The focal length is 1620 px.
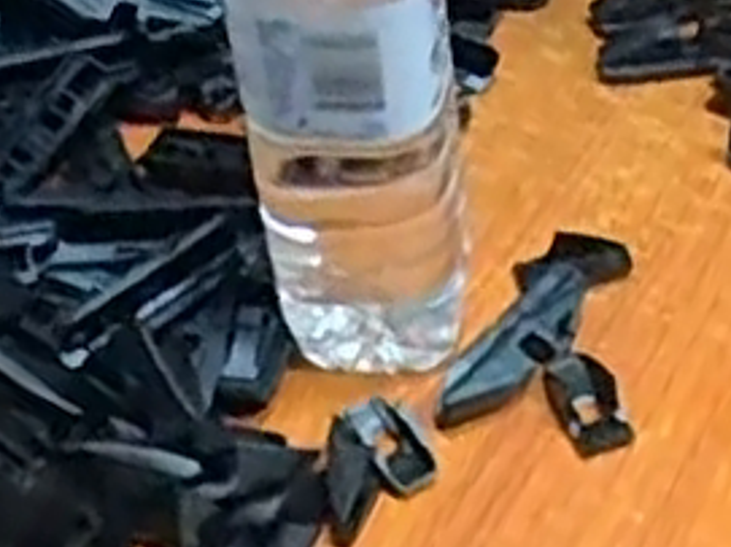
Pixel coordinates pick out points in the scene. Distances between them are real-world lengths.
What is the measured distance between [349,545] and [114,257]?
142mm

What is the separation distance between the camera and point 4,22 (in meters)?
0.683

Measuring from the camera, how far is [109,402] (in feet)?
1.757

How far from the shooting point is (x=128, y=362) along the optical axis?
0.538 meters

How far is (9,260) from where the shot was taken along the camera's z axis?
59.5 centimetres

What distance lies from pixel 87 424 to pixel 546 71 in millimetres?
257

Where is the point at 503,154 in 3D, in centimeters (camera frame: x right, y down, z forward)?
(5.4, -4.7, 63.8)

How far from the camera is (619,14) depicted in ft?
2.272

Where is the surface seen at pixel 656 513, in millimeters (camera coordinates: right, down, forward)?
(90, 75, 500)

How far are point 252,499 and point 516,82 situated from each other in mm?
247

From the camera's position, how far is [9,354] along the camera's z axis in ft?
1.789

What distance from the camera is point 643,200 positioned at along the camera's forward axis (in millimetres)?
611

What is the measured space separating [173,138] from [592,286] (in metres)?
0.180

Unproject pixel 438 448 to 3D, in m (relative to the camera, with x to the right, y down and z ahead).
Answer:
(0.024, 0.057, 0.530)

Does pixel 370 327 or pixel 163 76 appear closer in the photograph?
pixel 370 327

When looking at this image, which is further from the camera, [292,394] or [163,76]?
[163,76]

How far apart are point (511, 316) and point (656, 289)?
0.064 metres

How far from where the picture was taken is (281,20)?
466 mm

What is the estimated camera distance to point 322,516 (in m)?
0.507

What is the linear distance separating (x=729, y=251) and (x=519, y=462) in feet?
0.410
